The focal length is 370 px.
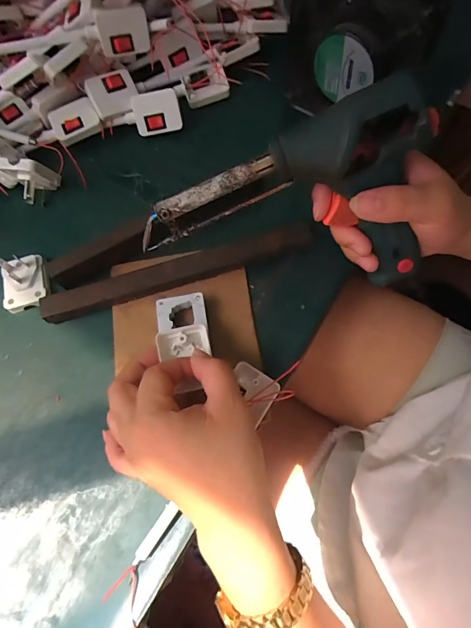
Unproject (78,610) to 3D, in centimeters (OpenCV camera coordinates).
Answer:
(-10.3, 19.5, 24.2)

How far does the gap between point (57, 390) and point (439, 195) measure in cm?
31.1

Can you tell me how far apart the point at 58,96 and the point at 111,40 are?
7.7 cm

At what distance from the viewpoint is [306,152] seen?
0.723 feet

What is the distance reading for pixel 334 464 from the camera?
375 millimetres

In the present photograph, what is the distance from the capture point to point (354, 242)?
0.265m

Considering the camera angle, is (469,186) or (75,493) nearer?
(75,493)

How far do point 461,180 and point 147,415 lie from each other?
3.161ft

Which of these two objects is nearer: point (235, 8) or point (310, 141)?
point (310, 141)

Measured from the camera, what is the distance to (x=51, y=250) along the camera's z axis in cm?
34.1

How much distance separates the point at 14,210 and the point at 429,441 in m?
0.424

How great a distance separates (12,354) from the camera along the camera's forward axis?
0.310 metres

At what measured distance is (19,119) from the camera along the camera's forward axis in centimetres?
37.8

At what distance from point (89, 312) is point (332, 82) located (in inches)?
11.92

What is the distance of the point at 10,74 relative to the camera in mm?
338

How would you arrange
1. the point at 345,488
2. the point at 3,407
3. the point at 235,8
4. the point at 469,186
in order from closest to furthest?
the point at 3,407 → the point at 345,488 → the point at 235,8 → the point at 469,186

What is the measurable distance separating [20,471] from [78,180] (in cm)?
27.2

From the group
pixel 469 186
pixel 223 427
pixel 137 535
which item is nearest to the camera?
pixel 223 427

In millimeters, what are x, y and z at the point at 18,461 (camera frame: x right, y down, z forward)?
(-164, 111, 278)

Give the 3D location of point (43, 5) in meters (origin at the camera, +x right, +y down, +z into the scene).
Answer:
(-0.196, -0.315, 0.375)

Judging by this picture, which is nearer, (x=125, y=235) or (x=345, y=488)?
(x=125, y=235)

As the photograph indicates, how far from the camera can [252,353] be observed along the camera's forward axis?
0.966ft

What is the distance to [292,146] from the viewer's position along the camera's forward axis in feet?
0.720
